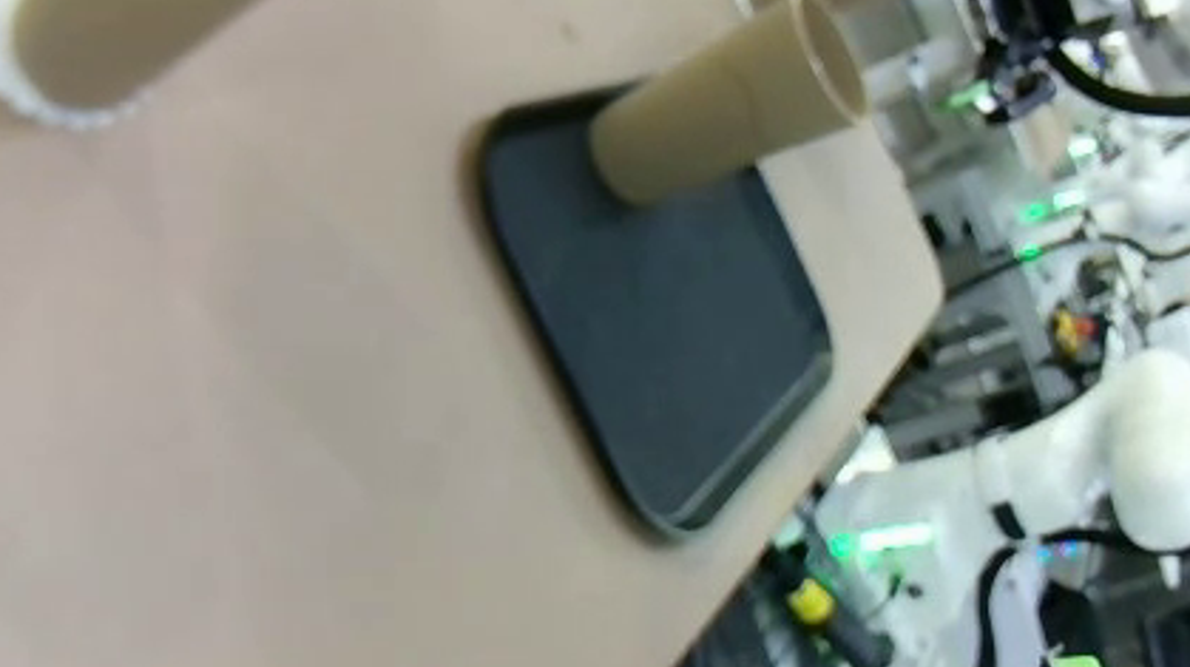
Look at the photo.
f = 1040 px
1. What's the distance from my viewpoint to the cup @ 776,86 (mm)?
552 mm
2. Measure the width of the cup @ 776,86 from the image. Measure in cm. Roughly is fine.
7 cm
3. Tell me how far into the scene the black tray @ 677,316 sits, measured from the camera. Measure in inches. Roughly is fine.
26 in
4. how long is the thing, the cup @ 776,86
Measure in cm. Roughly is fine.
17 cm
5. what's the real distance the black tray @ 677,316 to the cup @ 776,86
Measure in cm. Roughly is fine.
17 cm
